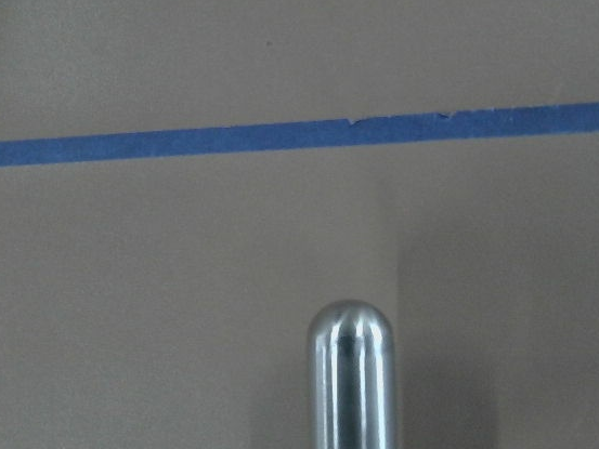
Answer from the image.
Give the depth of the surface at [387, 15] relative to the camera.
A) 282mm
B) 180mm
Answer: B)
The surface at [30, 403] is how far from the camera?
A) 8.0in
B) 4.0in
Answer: A)
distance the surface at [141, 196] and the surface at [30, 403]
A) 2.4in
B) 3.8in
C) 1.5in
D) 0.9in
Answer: B)
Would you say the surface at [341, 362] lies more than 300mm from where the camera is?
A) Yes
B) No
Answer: B)
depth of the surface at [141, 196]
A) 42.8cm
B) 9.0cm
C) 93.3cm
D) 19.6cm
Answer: D)
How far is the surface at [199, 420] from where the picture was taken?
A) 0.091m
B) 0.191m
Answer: B)
